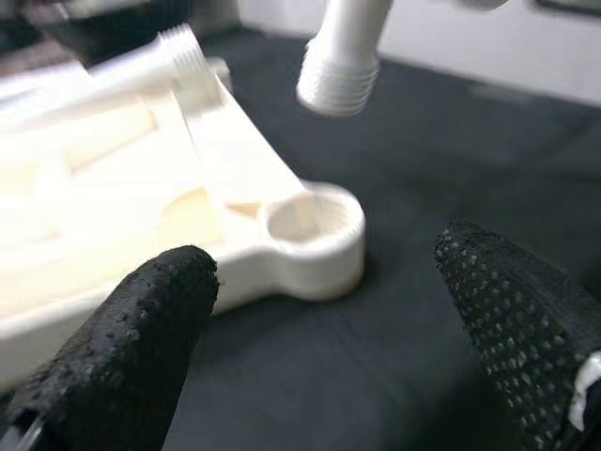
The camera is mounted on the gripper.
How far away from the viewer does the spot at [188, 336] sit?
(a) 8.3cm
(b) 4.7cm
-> a
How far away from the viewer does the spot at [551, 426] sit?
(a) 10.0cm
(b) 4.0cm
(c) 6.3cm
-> c
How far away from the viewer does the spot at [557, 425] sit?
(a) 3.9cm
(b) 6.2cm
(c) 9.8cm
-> b
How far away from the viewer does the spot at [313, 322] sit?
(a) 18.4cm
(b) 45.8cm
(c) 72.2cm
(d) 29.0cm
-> a
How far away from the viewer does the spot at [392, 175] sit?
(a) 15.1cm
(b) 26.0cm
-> b
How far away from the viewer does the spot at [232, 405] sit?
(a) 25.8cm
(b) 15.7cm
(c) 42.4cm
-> b
